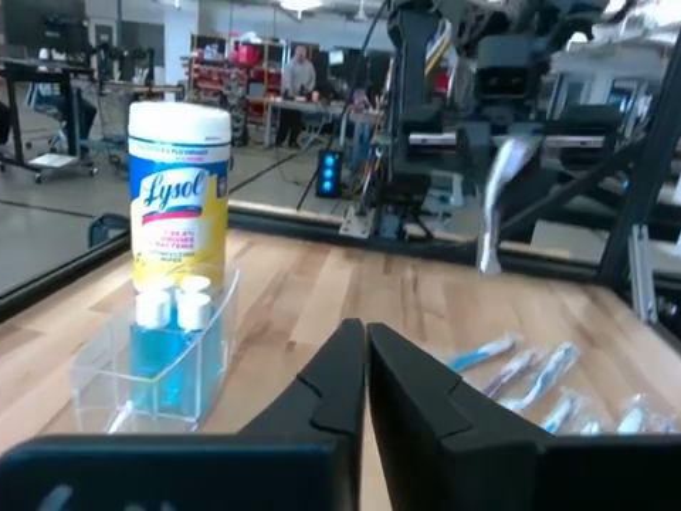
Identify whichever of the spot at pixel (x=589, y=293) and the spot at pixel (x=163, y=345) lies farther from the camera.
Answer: the spot at pixel (x=589, y=293)
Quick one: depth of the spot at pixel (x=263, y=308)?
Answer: 45.0 centimetres
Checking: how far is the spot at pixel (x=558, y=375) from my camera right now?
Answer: 39.3 centimetres
